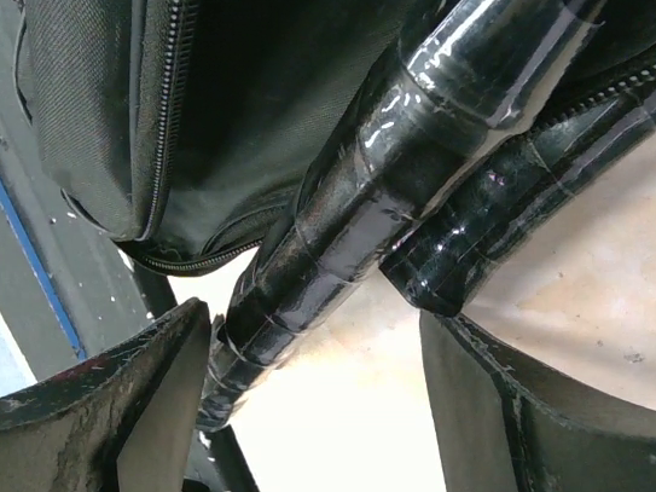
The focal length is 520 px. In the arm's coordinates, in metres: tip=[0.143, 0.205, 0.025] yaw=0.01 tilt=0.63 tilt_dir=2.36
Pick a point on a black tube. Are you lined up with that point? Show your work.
Black tube: at (469, 71)
Where the gripper would land if lowered straight down: (315, 310)
Gap right in the picture ≈ 0.042 m
Gap up in the picture ≈ 0.071 m
Picture right, in the arm's axes = (cos(yaw), sin(yaw)) = (cos(0.01), sin(0.01)) = (1.000, 0.010)
Picture up, in the arm's axes = (-sin(yaw), cos(yaw)) = (-0.010, 1.000)
Move = gap right * picture right + gap up * picture up = 0.042 * (1.000, 0.010) + 0.071 * (-0.010, 1.000) = (0.041, 0.071) m
Goal = tip + move = (0.143, 0.205) + (0.041, 0.071) = (0.184, 0.276) m
Distance to move = sqrt(0.041^2 + 0.071^2) = 0.082 m
Lined up (within 0.02 m)? 0.082 >= 0.02, so no
